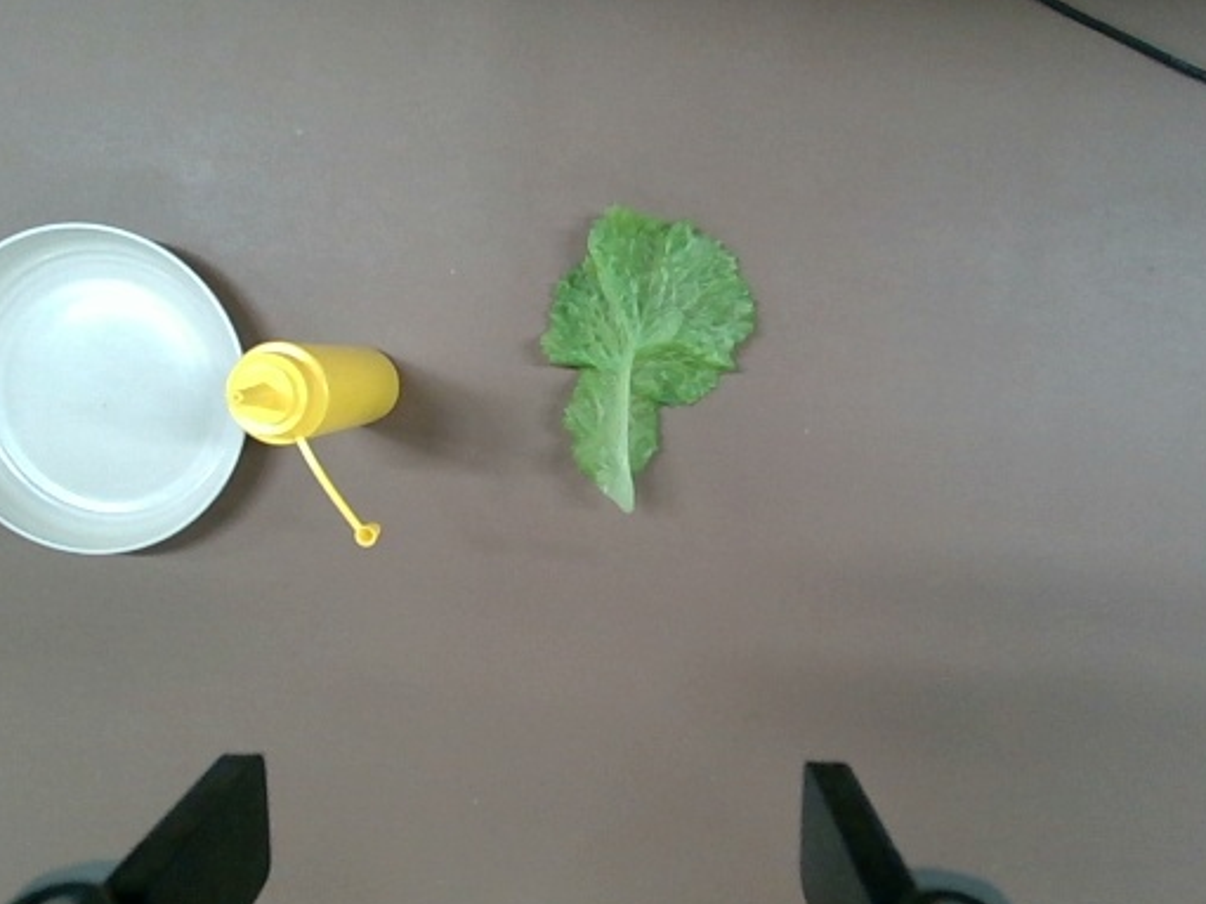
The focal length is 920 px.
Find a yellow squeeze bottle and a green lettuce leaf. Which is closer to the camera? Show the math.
Yellow squeeze bottle: pixel (291, 392), depth ≈ 41.3 cm
Green lettuce leaf: pixel (652, 315), depth ≈ 53.4 cm
Comparison: 41.3 < 53.4
Closer: yellow squeeze bottle
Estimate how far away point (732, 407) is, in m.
0.56
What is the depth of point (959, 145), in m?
0.53
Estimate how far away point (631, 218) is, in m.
0.54
